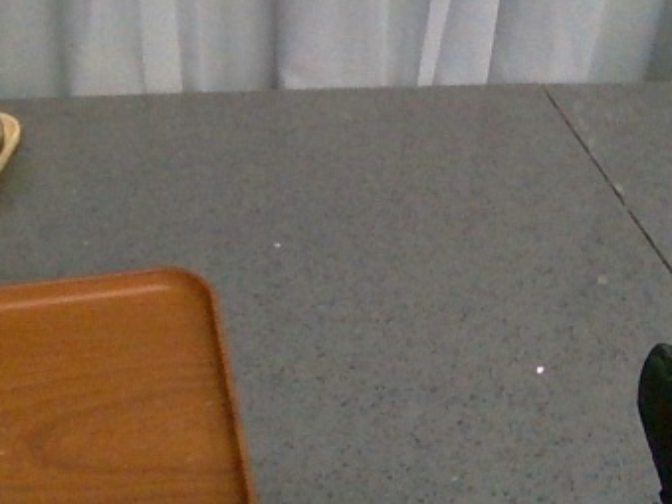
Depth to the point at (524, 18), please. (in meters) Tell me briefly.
I'd say 0.666 m.
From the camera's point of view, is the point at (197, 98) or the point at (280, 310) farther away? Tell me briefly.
The point at (197, 98) is the farther one.
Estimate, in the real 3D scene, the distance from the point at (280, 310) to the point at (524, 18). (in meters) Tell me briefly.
I get 0.359 m.
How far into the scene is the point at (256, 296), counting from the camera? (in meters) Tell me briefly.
It's 0.473 m away.
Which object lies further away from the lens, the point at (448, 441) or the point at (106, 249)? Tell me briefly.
It's the point at (106, 249).
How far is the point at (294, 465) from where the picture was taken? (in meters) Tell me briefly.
Maybe 0.382 m.
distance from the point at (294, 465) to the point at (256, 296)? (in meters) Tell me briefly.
Straight line: 0.120 m.
